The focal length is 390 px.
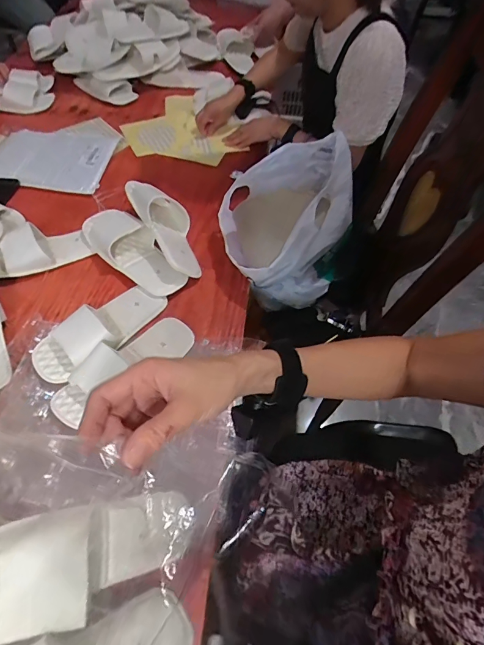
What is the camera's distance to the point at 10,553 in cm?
39.9

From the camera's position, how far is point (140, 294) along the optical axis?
29.26 inches

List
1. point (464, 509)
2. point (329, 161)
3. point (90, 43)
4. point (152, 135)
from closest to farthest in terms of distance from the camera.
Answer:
point (464, 509) → point (329, 161) → point (152, 135) → point (90, 43)

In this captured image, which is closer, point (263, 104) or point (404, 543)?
point (404, 543)

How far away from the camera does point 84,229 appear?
0.84 metres

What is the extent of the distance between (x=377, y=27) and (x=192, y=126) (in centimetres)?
58.6

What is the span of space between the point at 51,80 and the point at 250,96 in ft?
2.31

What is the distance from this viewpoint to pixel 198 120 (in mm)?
1163

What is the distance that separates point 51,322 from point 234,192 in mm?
461

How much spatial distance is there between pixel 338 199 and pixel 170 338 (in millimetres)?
420

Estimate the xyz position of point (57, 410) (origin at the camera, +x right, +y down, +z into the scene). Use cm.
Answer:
(-28.0, 13.4, 59.4)

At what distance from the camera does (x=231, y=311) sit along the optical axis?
73.9 cm

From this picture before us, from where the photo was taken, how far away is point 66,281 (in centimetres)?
78.3

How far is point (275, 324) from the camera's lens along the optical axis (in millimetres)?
848

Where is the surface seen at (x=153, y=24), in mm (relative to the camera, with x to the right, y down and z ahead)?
(-288, -972, 1274)

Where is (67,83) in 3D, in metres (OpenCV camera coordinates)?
(-0.589, -0.808, 1.318)

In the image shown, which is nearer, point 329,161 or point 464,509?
point 464,509

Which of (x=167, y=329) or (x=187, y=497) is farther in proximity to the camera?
(x=167, y=329)

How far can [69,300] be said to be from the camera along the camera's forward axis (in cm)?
76.5

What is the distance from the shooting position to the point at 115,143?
40.55 inches

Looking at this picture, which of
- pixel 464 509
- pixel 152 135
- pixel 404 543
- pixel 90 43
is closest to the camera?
pixel 464 509

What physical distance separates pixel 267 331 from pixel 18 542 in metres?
0.57

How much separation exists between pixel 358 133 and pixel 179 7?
3.212ft
